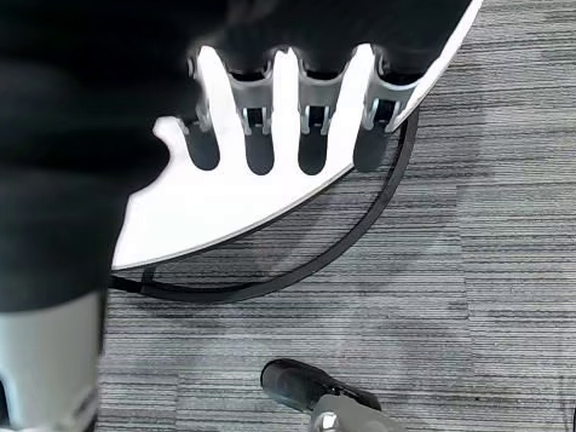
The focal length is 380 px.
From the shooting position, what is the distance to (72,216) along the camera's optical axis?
59mm

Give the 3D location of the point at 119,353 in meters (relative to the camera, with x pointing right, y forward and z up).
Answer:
(-0.282, 0.621, -0.230)

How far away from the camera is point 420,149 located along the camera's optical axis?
0.671m

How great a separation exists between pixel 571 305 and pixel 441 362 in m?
0.217

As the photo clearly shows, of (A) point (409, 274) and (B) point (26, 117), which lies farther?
(A) point (409, 274)

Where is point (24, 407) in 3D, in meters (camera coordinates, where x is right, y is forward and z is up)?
(-0.047, 0.066, -0.034)

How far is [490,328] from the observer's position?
1.919 ft

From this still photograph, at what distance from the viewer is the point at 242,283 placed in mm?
636

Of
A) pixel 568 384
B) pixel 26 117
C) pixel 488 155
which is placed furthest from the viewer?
pixel 488 155

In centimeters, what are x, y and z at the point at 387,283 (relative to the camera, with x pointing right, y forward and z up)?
(16.1, 61.3, -11.0)

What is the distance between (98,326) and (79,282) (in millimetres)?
14

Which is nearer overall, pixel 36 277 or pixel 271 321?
pixel 36 277

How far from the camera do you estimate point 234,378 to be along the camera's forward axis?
1.948ft

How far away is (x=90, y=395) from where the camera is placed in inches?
3.01

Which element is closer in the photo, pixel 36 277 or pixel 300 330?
pixel 36 277

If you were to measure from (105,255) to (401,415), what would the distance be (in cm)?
60.8

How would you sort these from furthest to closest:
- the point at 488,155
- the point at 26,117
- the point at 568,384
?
the point at 488,155 > the point at 568,384 > the point at 26,117

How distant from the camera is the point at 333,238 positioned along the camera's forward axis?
64.2cm

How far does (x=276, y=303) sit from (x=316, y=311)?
67 millimetres

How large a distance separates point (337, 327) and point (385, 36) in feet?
1.845

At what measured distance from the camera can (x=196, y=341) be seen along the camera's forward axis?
2.015ft

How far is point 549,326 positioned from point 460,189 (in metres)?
0.248

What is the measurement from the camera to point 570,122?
657 mm
